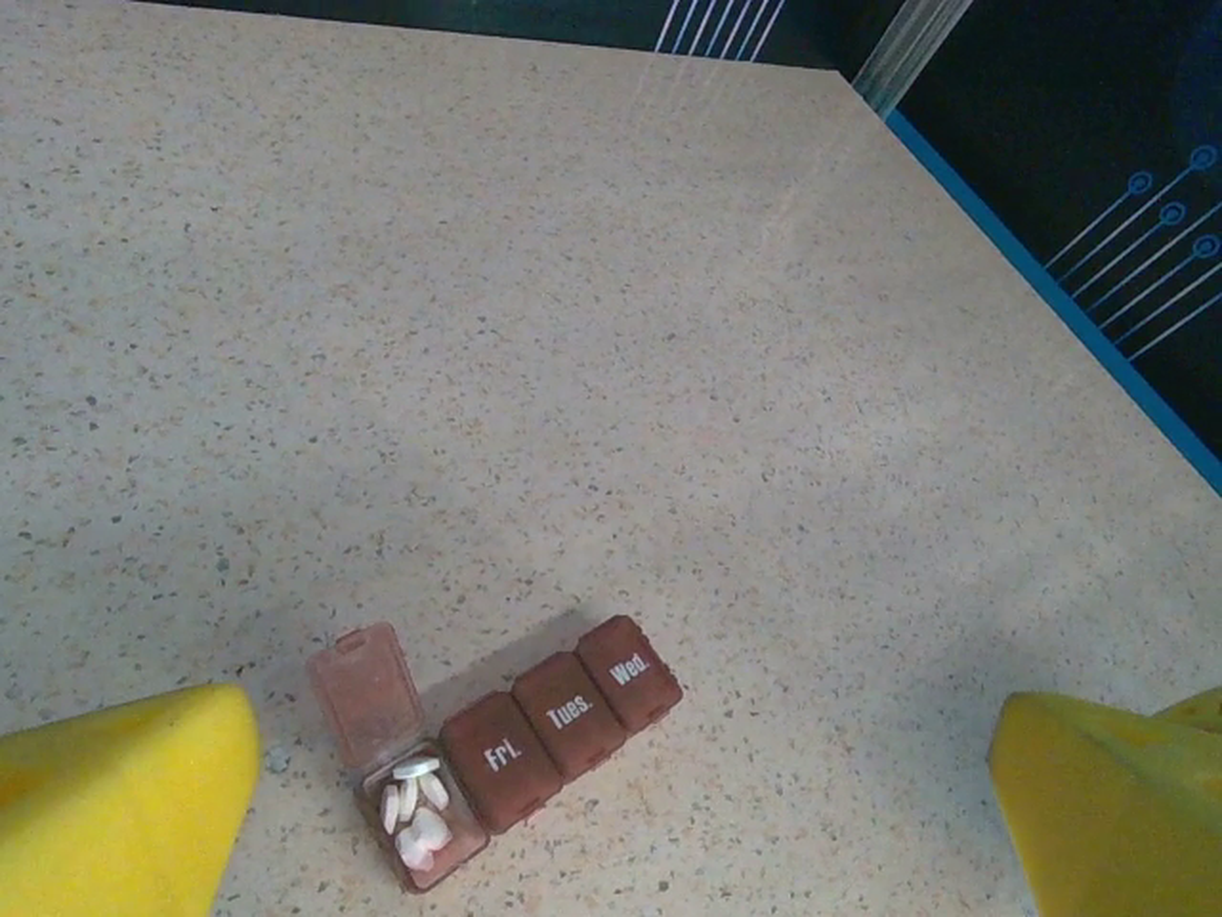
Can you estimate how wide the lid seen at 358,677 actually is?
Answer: 2.6 centimetres
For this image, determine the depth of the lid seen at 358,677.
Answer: 22.3 centimetres
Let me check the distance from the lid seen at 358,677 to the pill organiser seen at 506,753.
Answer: 5.5 centimetres
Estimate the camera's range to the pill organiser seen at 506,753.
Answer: 24.1 centimetres
